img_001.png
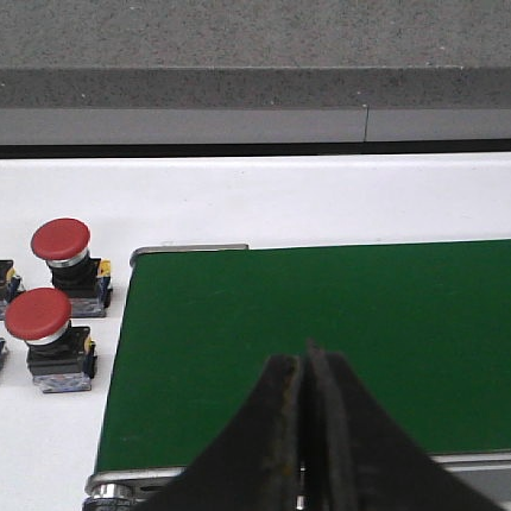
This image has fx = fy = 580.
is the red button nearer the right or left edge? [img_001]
left

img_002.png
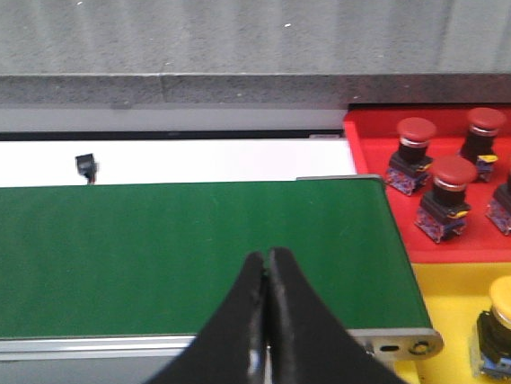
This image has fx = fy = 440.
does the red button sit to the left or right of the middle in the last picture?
right

